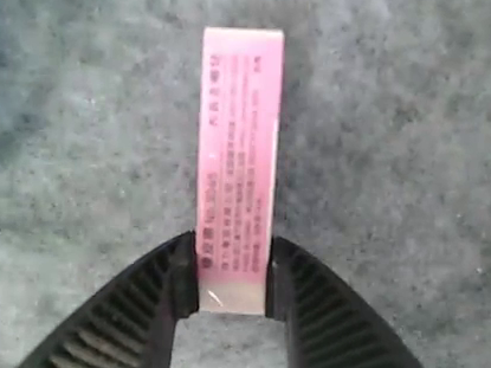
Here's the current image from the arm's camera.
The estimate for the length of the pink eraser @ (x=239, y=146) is 6.2 centimetres.
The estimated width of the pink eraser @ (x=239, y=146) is 1.7 centimetres.
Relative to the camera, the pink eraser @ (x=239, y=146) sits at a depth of 11.1 centimetres.
